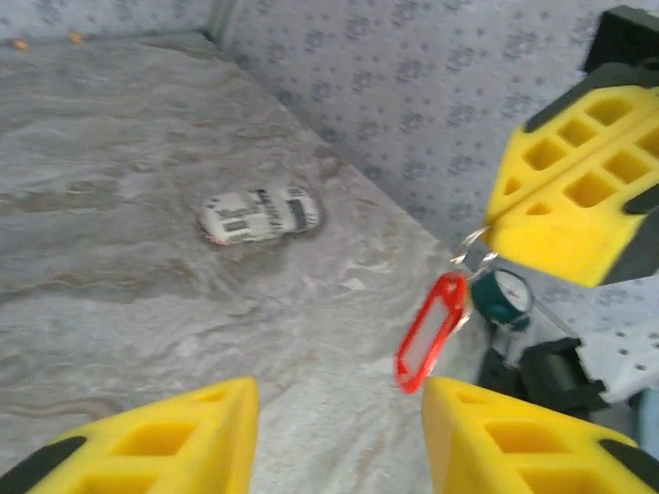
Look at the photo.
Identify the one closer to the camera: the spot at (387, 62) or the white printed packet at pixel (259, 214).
The white printed packet at pixel (259, 214), I think.
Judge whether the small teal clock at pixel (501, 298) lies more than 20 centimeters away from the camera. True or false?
true
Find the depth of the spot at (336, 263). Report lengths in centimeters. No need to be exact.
Looks like 55 centimeters.
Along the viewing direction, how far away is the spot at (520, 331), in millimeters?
Maybe 622 millimeters.
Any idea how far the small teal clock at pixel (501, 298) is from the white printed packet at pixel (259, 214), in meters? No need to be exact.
Around 0.38 meters.
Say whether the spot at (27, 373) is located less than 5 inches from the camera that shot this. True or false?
false
